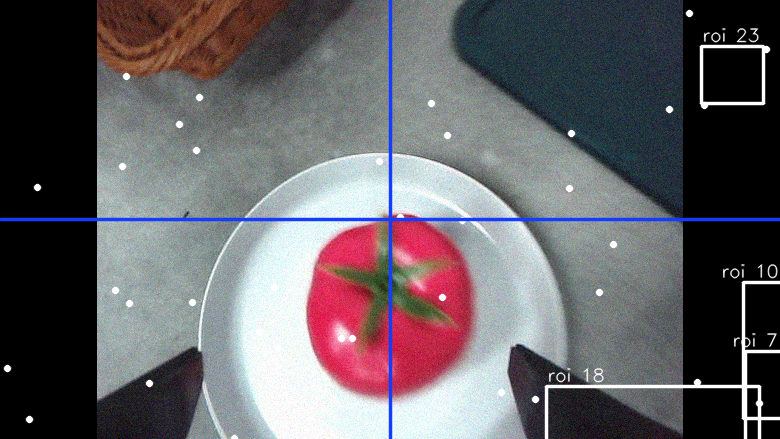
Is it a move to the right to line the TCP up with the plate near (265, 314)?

No

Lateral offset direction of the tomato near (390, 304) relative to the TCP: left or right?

Right

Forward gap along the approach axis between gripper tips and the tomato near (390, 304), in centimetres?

6.8 centimeters

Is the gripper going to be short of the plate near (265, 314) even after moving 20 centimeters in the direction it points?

No

